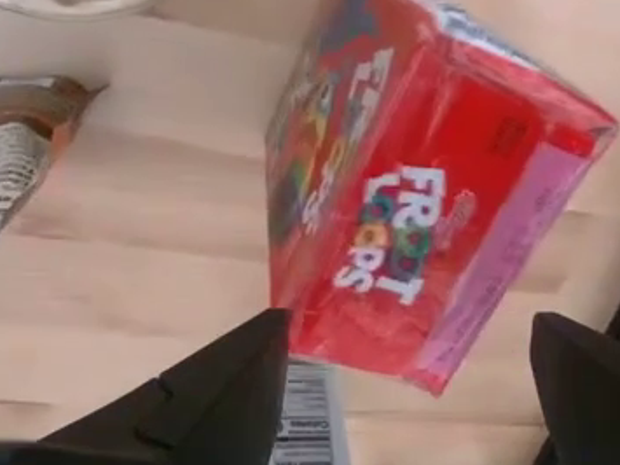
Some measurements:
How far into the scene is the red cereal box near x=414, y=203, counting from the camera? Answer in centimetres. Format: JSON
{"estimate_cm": 10.2}
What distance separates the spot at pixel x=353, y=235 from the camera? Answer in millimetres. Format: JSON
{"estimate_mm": 106}
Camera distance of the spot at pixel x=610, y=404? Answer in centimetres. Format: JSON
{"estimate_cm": 7.3}
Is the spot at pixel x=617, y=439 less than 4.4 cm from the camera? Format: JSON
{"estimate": false}
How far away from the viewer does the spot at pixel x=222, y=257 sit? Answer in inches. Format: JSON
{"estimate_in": 9.7}
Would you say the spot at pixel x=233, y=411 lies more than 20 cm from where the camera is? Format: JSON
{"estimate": false}
